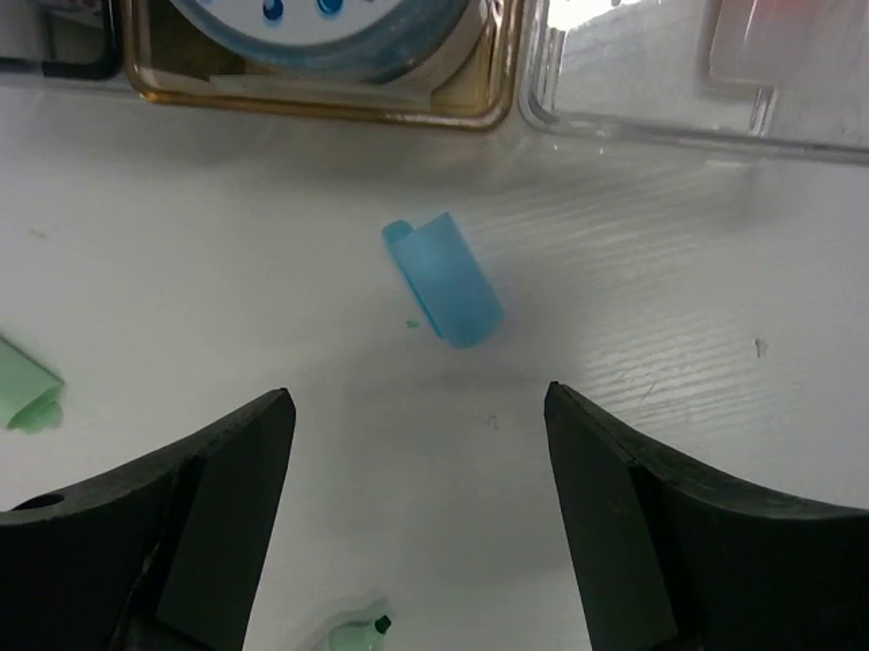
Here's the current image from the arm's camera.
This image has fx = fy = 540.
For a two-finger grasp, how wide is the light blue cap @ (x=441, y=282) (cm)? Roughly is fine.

2

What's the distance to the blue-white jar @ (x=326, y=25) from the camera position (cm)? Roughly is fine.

9

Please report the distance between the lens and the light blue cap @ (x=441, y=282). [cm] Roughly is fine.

16

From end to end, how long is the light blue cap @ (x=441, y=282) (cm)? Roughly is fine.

4

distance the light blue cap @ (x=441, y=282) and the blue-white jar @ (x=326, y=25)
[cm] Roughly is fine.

8

